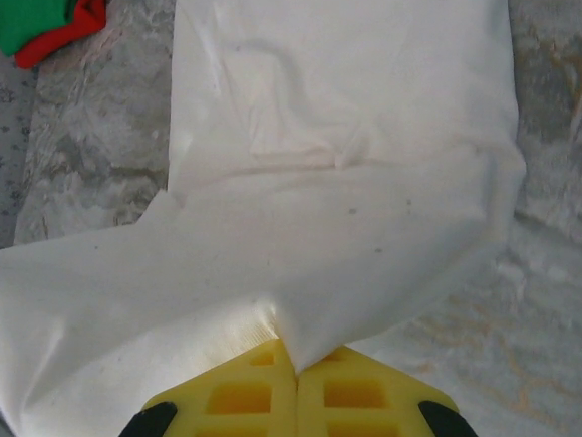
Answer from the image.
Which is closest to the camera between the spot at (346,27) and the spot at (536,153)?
the spot at (536,153)
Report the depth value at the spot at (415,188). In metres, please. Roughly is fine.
0.21 m
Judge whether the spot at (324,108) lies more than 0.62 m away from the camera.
no
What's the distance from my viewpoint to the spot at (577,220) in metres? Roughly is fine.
0.18 m
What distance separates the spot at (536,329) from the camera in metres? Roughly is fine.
0.18 m
